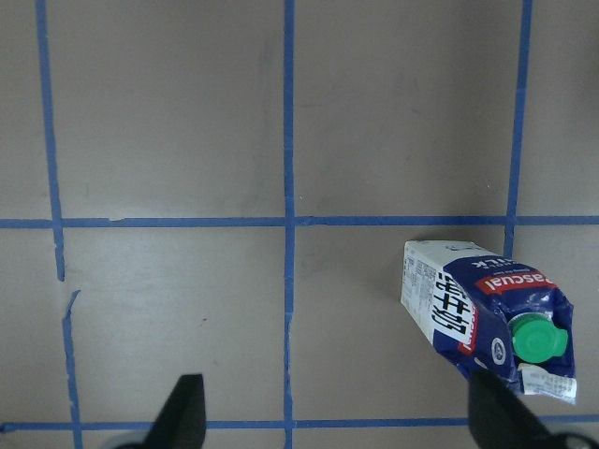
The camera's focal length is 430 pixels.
[INFO] sensor-to-spot at pixel (543, 71) distance: 44 centimeters
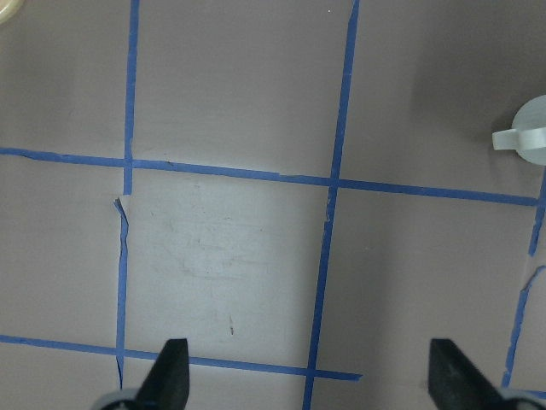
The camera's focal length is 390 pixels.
[INFO] sensor-to-spot at pixel (389, 282) distance: 47 centimeters
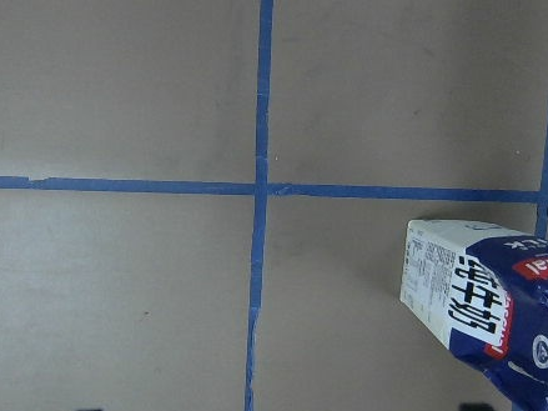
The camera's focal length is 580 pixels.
[INFO] sensor-to-spot at pixel (373, 24) distance: 46 centimeters
